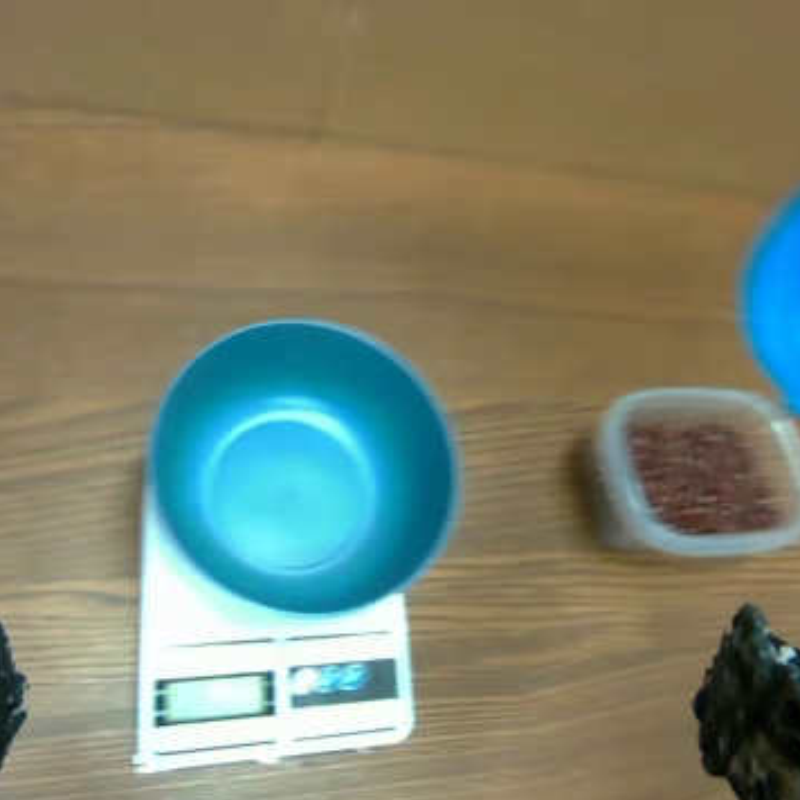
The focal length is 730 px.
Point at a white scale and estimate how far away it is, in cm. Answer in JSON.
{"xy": [268, 686], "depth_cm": 41.2}
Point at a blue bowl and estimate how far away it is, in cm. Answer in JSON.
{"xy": [302, 441], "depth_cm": 46.1}
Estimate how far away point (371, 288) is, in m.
0.576
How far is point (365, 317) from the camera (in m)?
0.562
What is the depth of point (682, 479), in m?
0.525
